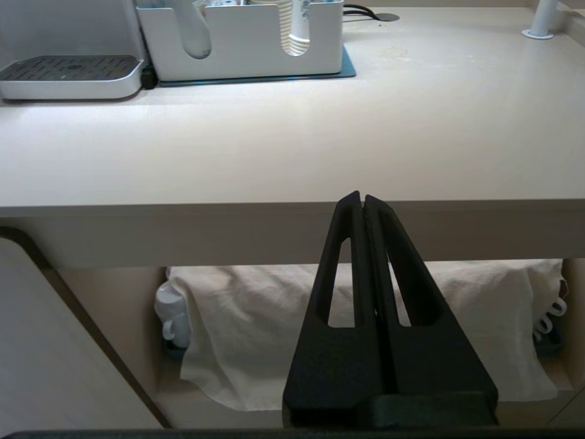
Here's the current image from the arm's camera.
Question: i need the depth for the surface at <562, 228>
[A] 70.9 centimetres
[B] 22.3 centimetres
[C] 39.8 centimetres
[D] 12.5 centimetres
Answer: C

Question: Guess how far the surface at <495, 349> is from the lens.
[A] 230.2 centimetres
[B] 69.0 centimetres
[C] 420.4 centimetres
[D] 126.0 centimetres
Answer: B

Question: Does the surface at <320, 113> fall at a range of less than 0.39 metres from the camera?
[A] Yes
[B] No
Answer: B

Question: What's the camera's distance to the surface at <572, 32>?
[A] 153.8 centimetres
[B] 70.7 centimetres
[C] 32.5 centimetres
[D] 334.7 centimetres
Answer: B

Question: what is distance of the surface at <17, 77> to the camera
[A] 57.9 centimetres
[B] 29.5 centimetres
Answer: A

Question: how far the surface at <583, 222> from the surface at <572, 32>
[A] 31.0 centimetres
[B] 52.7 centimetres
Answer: B

